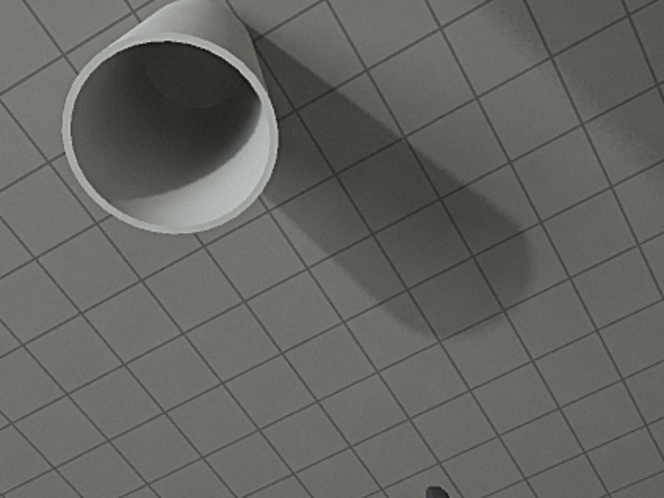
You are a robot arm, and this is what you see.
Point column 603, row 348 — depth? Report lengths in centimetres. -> The camera is 50.6 centimetres from point column 603, row 348.
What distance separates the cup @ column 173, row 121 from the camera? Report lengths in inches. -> Roughly 15.9 inches.
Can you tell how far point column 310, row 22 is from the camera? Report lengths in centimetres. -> About 40.8 centimetres.
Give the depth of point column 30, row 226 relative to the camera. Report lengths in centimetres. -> Looks like 45.0 centimetres.
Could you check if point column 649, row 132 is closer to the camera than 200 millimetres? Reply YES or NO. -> NO
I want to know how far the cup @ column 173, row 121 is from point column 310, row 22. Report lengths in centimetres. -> It's about 8.0 centimetres.
